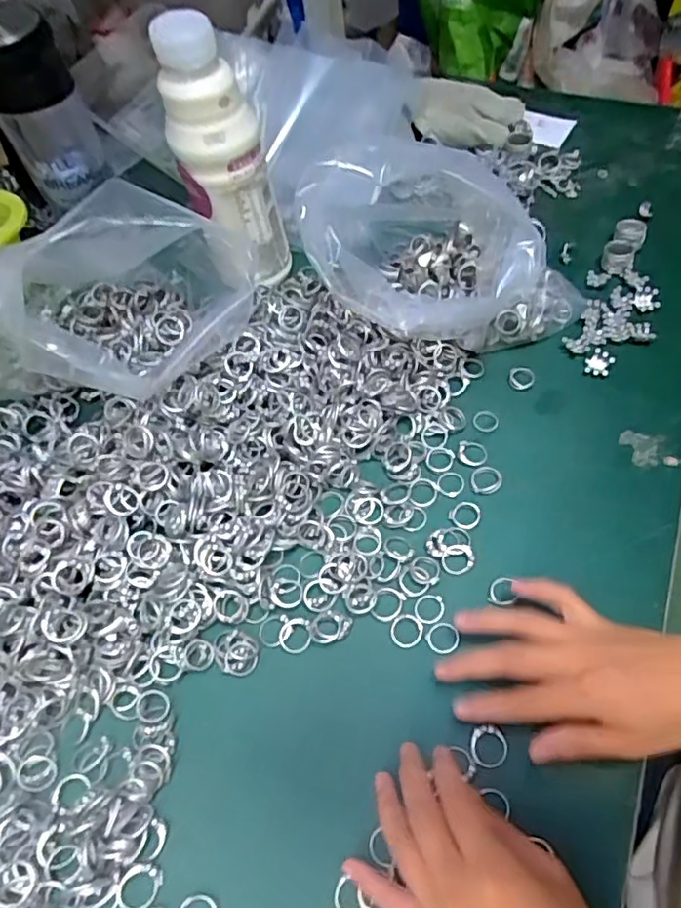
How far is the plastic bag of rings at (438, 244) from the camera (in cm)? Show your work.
Edge pixels: (299, 241), (545, 242)
Physical span ≈ 18.7 cm
Apparent span = sqrt((545 - 299)^2 + (242 - 241)^2) = 246 px
Focal length ≈ 610 px
Depth = focal length * physical span / apparent span = 610 * 18.7 / 246 = 46.4 cm
